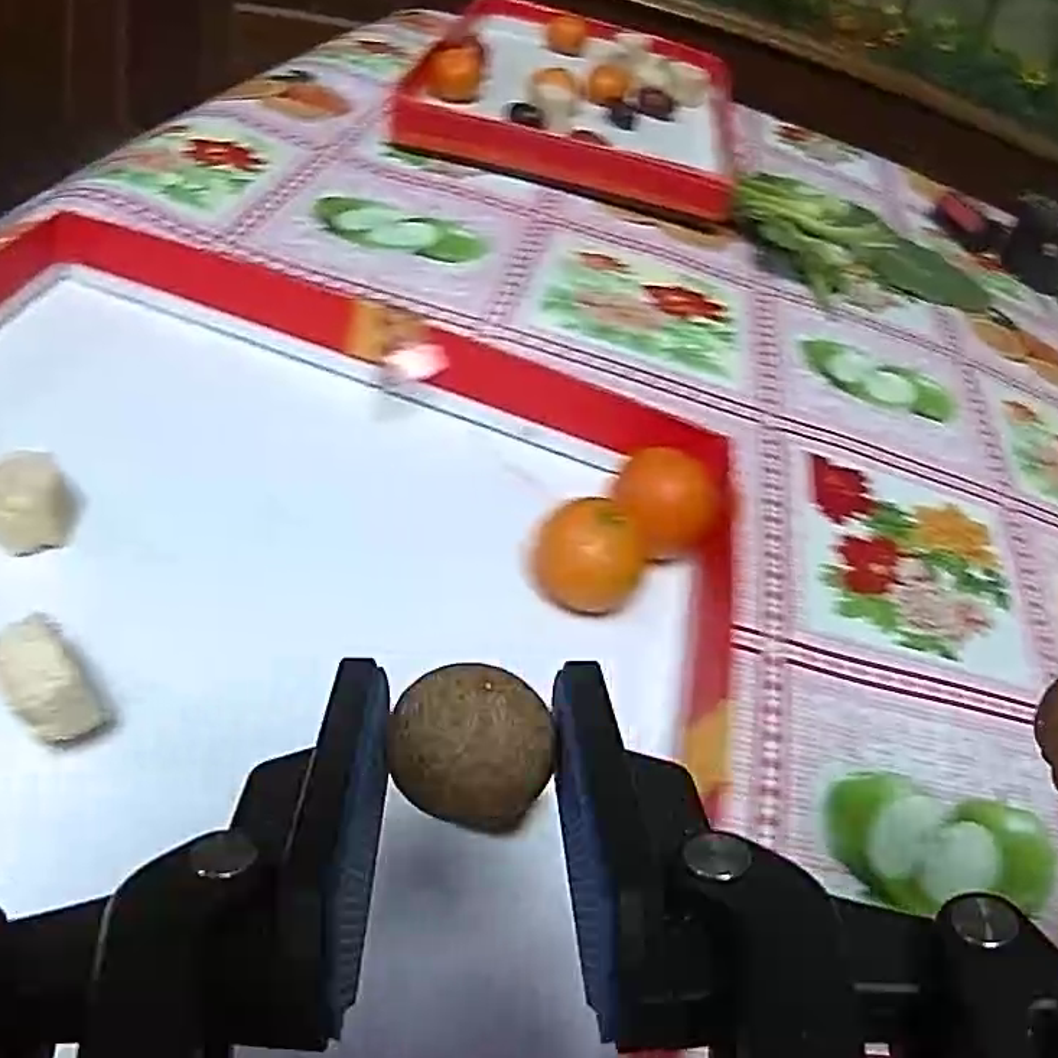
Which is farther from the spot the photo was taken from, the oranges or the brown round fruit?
The oranges
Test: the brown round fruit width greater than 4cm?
Nope
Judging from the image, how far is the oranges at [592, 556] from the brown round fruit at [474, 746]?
~12.2cm
